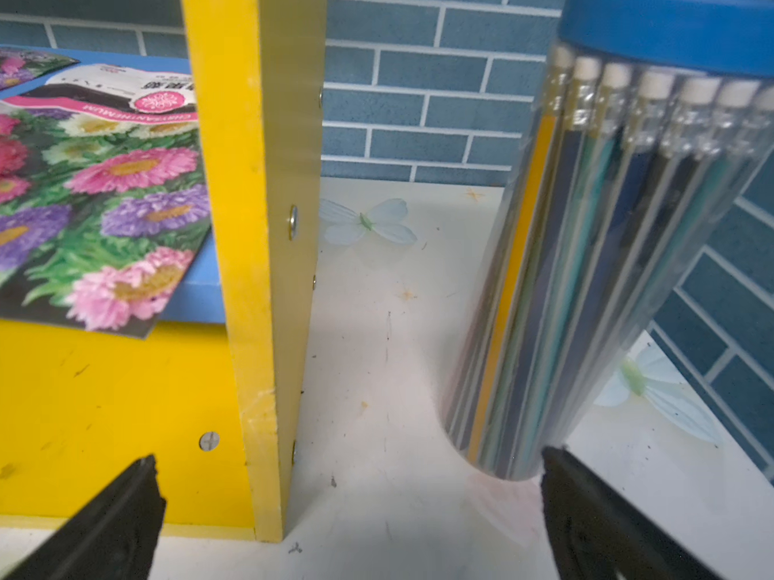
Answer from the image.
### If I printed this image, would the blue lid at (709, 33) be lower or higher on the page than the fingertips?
higher

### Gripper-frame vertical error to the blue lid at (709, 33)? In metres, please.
0.089 m up

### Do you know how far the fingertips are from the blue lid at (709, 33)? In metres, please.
0.130 m

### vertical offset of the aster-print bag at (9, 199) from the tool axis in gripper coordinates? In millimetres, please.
49 mm up

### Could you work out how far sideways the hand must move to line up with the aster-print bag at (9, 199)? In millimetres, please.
97 mm left

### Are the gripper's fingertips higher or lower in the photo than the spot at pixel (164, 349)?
lower

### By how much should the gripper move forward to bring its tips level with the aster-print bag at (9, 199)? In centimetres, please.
4.2 cm

